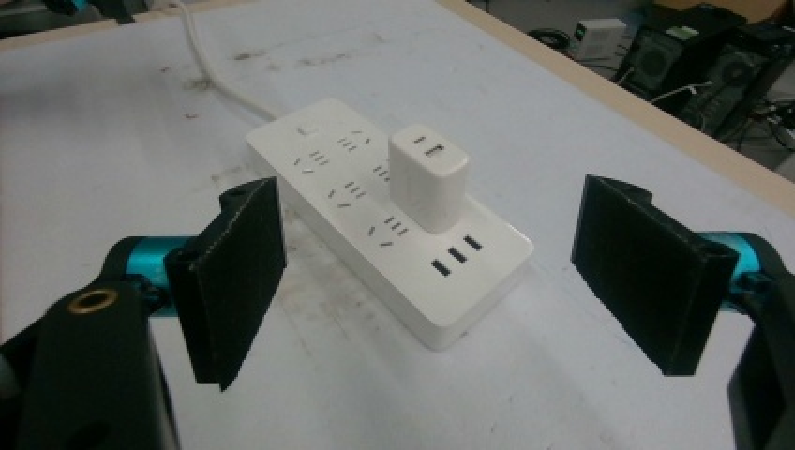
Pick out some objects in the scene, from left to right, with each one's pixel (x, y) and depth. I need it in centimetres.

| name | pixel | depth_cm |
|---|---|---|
| white power strip | [330, 165] | 29.0 |
| white charger adapter | [428, 171] | 22.2 |
| black computer tower | [675, 51] | 125.0 |
| black computer tower | [750, 62] | 124.5 |

